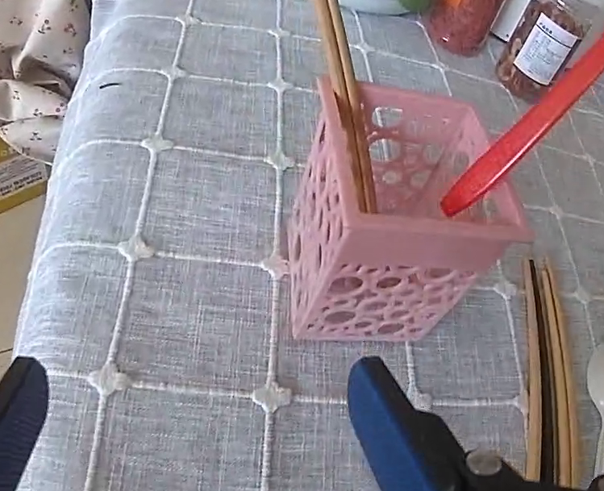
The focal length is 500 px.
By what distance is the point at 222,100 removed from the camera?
310mm

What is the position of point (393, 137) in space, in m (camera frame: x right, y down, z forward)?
(0.043, -0.048, 0.220)

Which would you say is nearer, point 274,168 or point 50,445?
point 50,445

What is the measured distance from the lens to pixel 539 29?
0.361 m

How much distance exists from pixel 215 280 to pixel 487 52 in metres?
0.374

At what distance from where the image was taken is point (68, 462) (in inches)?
6.87

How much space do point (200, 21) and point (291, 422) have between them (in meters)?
0.301

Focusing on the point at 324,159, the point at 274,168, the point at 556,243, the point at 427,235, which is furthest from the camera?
the point at 556,243

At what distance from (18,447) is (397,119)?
0.198 m

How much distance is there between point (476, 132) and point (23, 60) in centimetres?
47.2

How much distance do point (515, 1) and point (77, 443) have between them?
48.9 centimetres

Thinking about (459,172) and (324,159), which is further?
(459,172)

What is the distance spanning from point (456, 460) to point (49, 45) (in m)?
0.530

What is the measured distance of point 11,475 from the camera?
0.247 feet

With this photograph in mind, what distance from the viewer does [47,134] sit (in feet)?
1.614

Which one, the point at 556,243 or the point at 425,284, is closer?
the point at 425,284

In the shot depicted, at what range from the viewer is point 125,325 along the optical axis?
216 mm

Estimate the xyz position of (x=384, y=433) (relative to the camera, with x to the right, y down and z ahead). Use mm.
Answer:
(18, 38, 96)

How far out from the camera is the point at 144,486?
18.0cm

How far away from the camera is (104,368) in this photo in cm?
20.2

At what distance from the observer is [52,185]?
27.2 cm

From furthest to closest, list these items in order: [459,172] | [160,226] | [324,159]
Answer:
1. [160,226]
2. [459,172]
3. [324,159]

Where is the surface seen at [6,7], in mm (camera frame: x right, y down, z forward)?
(-292, -250, 402)
